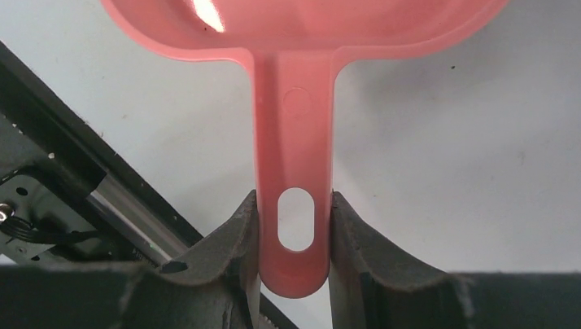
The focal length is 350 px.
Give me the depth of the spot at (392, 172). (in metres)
Around 0.218 metres
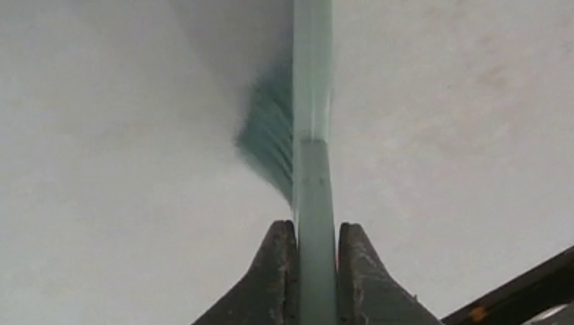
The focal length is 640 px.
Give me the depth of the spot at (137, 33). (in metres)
Around 0.274 metres
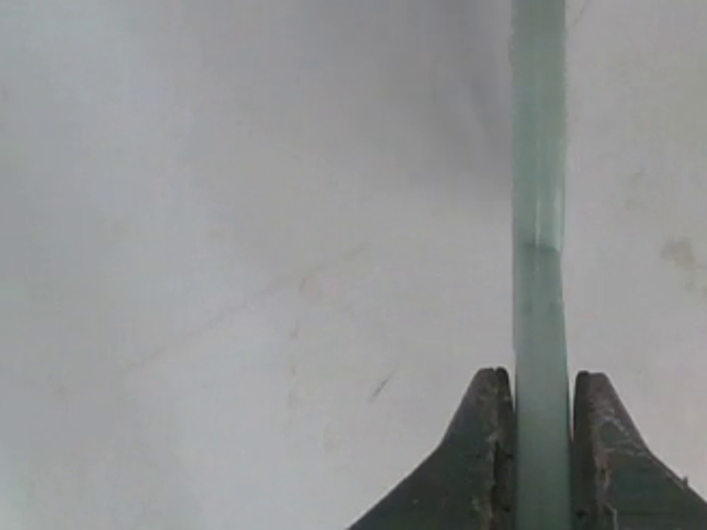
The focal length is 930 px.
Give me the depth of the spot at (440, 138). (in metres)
Around 0.323 metres
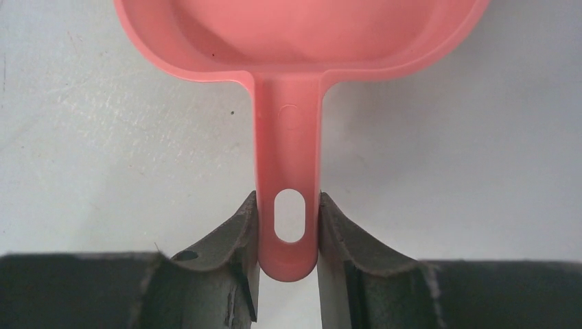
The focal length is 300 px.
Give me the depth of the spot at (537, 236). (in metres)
Around 0.184 metres
